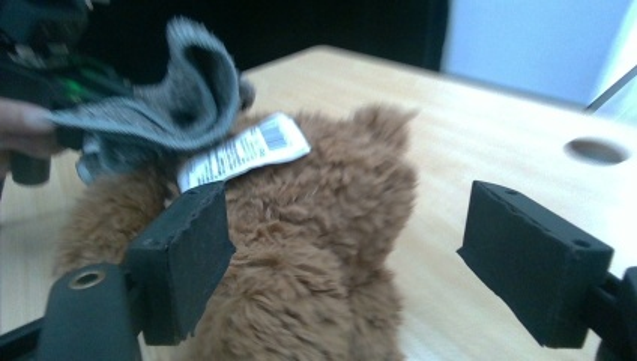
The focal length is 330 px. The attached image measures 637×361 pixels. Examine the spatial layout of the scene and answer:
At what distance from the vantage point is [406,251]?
0.267 metres

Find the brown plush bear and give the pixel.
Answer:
[301, 241]

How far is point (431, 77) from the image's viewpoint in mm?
539

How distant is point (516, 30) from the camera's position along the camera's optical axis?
1.508 meters

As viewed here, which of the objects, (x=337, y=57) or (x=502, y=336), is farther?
(x=337, y=57)

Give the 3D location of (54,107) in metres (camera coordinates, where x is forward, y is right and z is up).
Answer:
(0.222, -0.181, 0.050)

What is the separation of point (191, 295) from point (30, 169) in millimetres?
290

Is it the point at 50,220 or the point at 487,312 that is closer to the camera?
the point at 487,312

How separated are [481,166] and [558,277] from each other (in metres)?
0.306

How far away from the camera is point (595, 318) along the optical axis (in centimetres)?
6.4

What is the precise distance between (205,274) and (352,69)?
0.582 metres

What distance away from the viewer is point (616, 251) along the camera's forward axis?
0.803 feet

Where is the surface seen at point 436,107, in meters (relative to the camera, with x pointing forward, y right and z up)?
(0.455, 0.165, 0.101)

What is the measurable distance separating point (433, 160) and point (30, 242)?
0.424 meters

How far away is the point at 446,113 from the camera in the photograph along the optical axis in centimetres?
43.9

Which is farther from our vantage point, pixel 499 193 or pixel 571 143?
pixel 571 143

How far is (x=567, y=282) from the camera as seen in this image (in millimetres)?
65

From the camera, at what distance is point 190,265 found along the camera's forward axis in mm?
71
